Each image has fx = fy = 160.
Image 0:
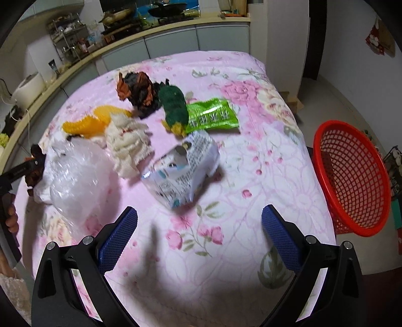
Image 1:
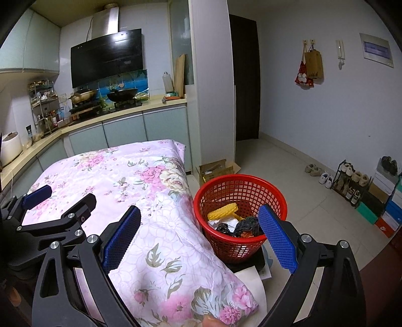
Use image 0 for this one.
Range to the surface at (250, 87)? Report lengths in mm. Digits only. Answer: 229
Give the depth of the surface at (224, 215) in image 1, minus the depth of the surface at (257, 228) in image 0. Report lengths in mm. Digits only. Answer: 241
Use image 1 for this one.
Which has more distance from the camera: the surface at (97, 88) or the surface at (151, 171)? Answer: surface at (97, 88)
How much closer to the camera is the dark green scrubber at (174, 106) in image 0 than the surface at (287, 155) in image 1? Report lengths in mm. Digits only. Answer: 1674
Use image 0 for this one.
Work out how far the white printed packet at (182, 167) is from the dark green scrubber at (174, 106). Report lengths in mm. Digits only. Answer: 91
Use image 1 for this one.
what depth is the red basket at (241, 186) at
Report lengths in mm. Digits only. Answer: 408
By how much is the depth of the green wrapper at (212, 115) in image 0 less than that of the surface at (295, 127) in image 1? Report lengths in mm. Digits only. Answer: 1573
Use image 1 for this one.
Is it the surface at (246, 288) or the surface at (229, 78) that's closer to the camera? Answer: surface at (246, 288)
